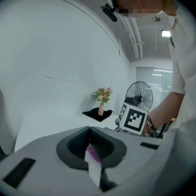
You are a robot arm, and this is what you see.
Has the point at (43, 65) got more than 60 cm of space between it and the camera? No.
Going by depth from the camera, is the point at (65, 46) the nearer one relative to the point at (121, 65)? Yes.
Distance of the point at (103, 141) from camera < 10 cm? Yes.
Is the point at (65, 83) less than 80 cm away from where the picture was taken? Yes.
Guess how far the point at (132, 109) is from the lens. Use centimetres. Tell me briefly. Somewhere near 14.3 cm.
